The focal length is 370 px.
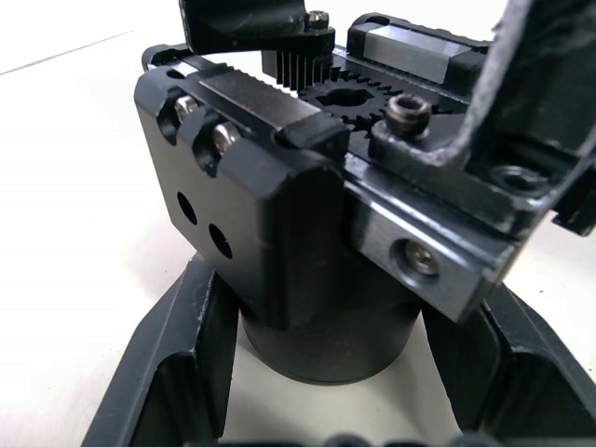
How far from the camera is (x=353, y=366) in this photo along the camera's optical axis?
0.080 meters

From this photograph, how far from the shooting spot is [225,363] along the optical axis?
0.070m

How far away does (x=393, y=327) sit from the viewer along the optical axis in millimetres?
74

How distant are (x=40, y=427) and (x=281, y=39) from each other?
0.311ft

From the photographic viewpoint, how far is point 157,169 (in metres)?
0.062

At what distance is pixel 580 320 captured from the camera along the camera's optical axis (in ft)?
0.329

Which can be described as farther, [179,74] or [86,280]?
[86,280]

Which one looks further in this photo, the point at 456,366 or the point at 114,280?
the point at 114,280

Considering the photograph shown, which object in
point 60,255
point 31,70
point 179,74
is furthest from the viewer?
point 31,70

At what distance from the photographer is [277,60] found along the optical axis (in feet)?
0.254

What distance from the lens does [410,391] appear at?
8.7 centimetres

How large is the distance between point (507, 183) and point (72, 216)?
0.129 meters

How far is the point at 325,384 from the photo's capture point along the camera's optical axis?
0.086m

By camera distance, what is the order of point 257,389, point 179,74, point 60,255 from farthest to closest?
point 60,255
point 257,389
point 179,74

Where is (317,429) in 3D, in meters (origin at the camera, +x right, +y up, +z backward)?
(0.004, -0.046, -0.080)

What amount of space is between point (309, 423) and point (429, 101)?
0.231ft

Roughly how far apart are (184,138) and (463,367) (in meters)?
0.064

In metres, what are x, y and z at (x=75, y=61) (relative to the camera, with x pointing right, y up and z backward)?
(-0.135, 0.097, -0.225)

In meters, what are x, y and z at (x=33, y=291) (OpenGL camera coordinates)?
(-0.073, -0.020, -0.102)

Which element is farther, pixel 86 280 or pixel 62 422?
pixel 86 280

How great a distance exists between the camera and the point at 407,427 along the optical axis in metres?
0.081

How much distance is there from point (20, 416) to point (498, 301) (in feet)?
0.331

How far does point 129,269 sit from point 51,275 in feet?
0.072
